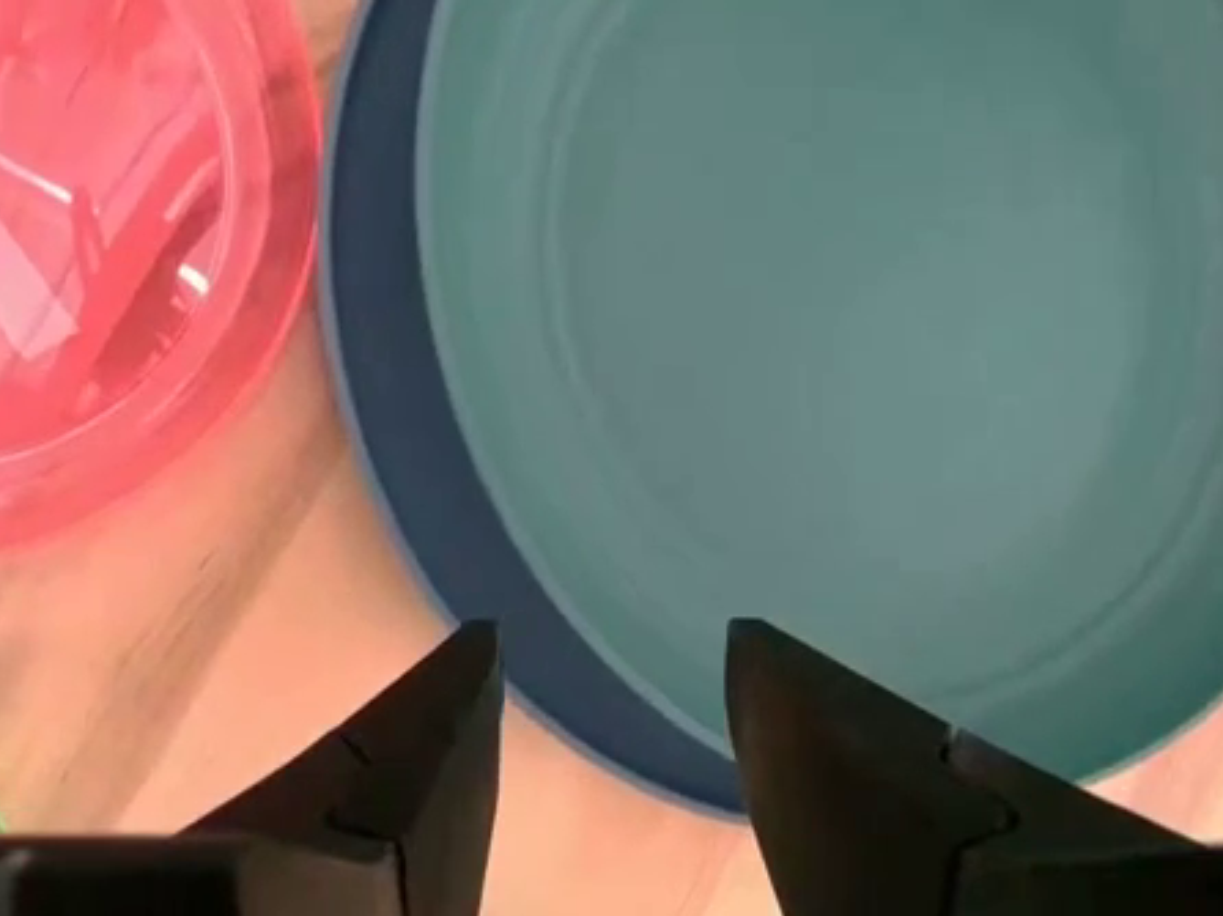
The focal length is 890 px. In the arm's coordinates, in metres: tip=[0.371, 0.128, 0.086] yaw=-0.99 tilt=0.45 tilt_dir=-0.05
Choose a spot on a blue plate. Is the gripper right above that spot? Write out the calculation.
Blue plate: at (396, 500)
Where the gripper would land: (499, 592)
Gap right in the picture ≈ -0.020 m
Gap up in the picture ≈ 0.018 m
Picture right, in the arm's axes = (cos(yaw), sin(yaw)) = (cos(-0.99), sin(-0.99)) = (0.549, -0.836)
Picture up, in the arm's axes = (-sin(yaw), cos(yaw)) = (0.836, 0.549)
Move = gap right * picture right + gap up * picture up = -0.020 * (0.549, -0.836) + 0.018 * (0.836, 0.549) = (0.004, 0.027) m
Goal = tip + move = (0.371, 0.128) + (0.004, 0.027) = (0.375, 0.155) m
Length of the move = sqrt(0.004^2 + 0.027^2) = 0.027 m
Lined up (within 0.02 m)? 0.027 >= 0.02, so no
